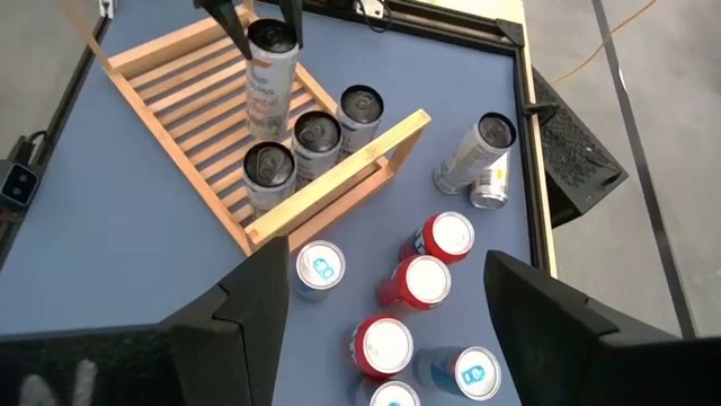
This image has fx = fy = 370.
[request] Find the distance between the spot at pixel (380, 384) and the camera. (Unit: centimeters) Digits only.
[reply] 36.9
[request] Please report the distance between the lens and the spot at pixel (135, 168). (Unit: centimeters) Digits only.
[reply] 50.8
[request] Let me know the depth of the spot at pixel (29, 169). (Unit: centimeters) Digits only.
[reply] 45.3
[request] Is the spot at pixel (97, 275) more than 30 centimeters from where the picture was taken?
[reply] yes
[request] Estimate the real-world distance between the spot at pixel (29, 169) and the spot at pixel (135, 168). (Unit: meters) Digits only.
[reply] 0.114
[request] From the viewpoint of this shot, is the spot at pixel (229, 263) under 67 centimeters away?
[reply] yes
